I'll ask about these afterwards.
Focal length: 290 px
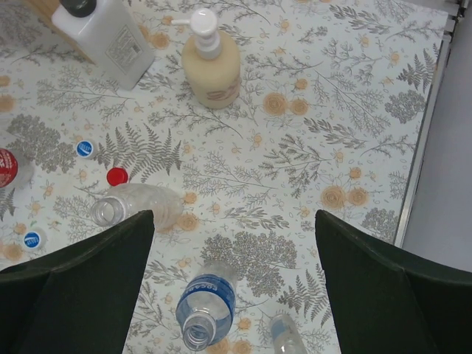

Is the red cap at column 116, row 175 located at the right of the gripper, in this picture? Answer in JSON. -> {"answer": false}
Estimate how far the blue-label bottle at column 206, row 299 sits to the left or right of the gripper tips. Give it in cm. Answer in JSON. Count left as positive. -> {"left_cm": 2.9}
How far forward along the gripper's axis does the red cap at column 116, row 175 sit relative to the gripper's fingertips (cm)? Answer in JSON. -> {"answer_cm": 22.6}
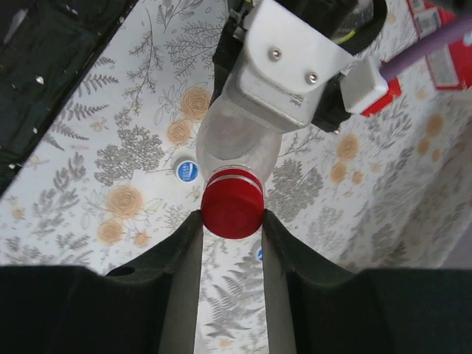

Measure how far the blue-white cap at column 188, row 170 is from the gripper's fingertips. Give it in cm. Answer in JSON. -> {"answer_cm": 21.3}
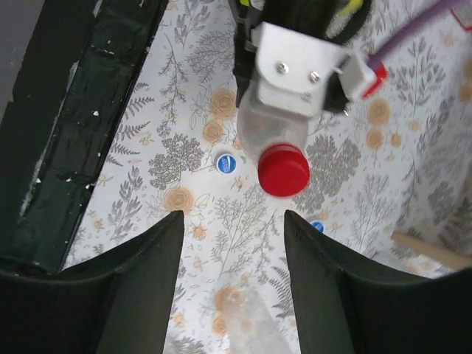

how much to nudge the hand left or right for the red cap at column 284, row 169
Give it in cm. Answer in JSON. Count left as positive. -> {"left_cm": -3.0}
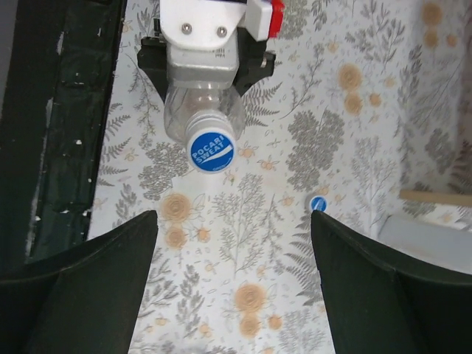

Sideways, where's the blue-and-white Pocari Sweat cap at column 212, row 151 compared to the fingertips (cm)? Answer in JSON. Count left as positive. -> {"left_cm": 1.2}
